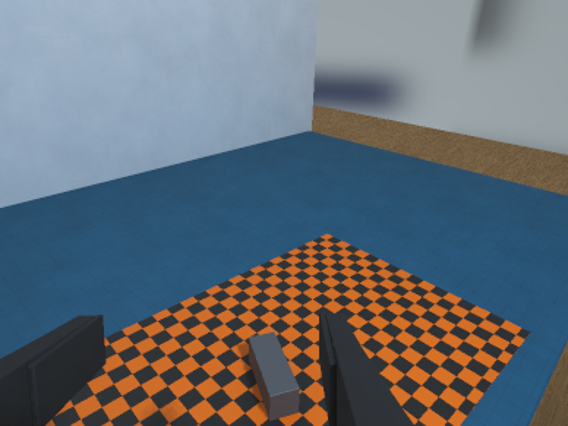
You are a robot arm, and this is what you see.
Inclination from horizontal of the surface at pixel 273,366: 0°
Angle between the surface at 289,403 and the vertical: 0°
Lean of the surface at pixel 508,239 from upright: 90°
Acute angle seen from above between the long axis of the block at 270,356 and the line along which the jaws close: 71°
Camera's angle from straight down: 64°
